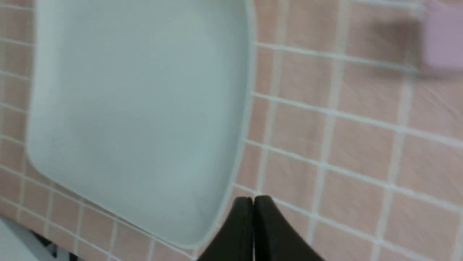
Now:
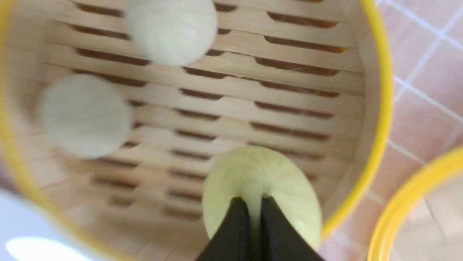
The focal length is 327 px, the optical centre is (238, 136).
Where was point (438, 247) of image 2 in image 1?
out of view
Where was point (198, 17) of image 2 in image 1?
out of view
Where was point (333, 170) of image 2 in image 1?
out of view
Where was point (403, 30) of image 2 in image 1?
out of view
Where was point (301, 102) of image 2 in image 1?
out of view
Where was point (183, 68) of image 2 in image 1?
out of view
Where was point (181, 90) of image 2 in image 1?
out of view
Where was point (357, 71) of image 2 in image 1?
out of view
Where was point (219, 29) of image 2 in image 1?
out of view
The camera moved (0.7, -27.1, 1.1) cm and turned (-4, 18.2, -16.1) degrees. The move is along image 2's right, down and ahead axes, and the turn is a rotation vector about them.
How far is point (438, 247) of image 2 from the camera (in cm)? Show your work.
Same point in image 1: out of view, so can't triangulate
Depth ≈ 24.2 cm
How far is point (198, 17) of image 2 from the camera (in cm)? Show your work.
Same point in image 1: out of view, so can't triangulate
Depth ≈ 22.2 cm
